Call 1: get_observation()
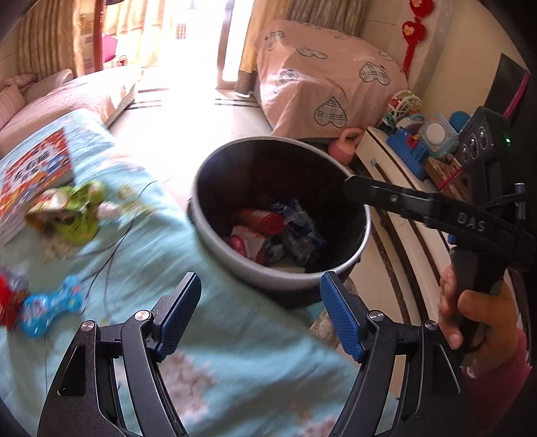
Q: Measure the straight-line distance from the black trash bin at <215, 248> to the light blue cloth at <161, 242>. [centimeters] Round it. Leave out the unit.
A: 5
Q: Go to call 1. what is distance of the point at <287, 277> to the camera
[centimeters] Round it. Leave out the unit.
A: 16
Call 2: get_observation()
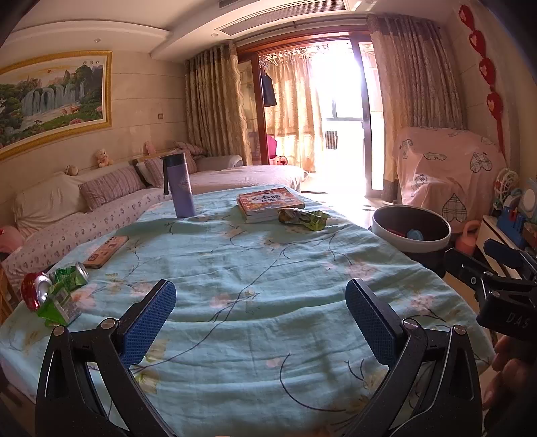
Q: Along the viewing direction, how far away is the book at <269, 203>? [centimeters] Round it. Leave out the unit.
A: 56
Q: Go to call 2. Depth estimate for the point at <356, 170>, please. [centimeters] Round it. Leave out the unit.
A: 309
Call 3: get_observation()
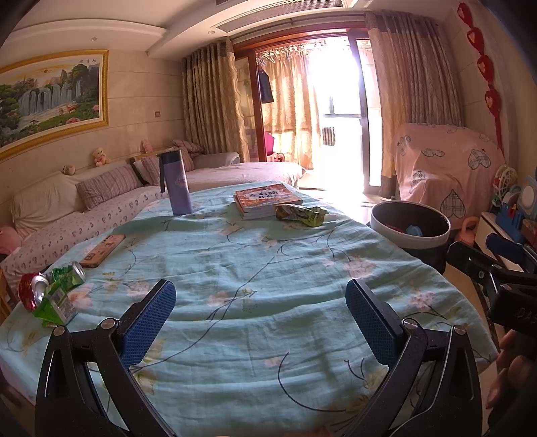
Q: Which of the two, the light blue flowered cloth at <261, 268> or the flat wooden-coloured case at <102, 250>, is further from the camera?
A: flat wooden-coloured case
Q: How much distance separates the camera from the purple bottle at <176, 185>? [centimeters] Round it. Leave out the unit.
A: 55
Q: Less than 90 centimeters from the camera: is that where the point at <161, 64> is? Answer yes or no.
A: No
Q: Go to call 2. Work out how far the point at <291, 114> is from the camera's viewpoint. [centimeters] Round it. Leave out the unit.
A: 355
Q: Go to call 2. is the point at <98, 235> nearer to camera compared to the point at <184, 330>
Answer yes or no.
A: No
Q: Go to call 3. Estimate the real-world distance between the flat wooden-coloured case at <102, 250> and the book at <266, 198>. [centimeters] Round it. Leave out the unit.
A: 47
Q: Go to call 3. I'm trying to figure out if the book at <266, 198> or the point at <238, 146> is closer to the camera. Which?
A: book at <266, 198>
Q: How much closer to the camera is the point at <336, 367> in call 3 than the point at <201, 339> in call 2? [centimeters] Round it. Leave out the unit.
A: 6
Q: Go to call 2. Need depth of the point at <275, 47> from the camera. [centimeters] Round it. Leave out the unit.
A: 204
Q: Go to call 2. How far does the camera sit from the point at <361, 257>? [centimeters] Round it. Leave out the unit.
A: 32
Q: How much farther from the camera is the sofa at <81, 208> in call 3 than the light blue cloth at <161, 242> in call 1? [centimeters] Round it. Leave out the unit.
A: 131
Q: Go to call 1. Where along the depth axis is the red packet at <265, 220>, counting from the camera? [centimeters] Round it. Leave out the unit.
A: 27
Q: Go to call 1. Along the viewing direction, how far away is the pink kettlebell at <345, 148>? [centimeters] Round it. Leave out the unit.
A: 115
